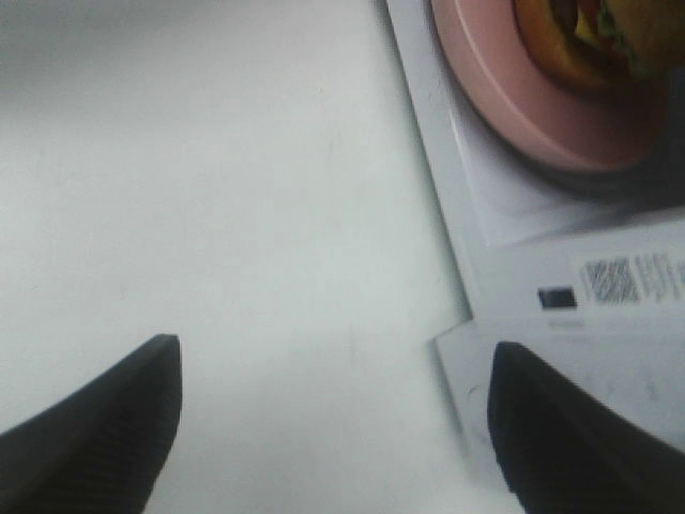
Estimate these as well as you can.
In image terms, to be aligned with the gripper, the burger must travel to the left.
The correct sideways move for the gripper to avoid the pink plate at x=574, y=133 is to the left.
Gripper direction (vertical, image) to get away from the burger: down.
